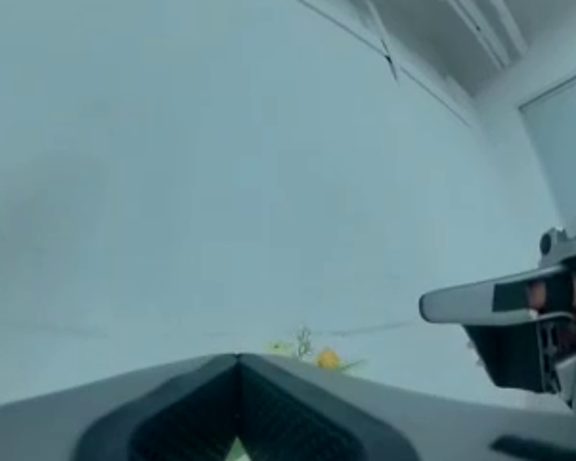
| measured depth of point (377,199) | 72.4 cm |
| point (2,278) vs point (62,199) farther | Point (62,199) |
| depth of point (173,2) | 49.4 cm |
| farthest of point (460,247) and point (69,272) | Point (460,247) |
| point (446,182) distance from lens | 104.2 cm |
